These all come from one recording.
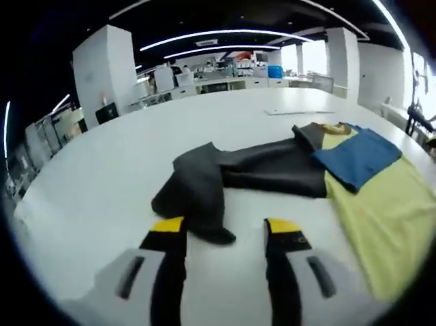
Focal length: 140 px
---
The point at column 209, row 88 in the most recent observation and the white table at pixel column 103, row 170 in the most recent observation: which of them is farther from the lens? The point at column 209, row 88 in the most recent observation.
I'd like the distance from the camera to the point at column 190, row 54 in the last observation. 204.9 inches.
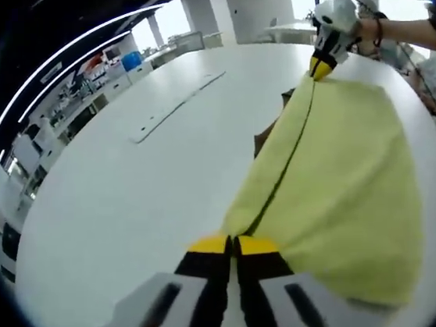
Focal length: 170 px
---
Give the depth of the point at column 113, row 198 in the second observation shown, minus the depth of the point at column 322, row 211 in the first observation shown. 3.1 inches.
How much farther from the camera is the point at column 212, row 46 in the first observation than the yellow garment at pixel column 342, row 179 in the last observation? 194.2 inches.
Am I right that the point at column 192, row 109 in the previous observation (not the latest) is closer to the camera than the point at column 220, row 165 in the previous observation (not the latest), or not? No.
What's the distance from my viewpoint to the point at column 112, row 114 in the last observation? 18.9 inches.
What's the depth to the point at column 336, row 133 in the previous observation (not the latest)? 9.9 inches.
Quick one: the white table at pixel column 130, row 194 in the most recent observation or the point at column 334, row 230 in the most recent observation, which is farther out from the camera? The white table at pixel column 130, row 194 in the most recent observation.
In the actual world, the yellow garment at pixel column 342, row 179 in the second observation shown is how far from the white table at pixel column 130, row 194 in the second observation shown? 9.6 inches.
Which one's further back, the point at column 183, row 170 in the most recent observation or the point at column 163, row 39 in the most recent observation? The point at column 163, row 39 in the most recent observation.
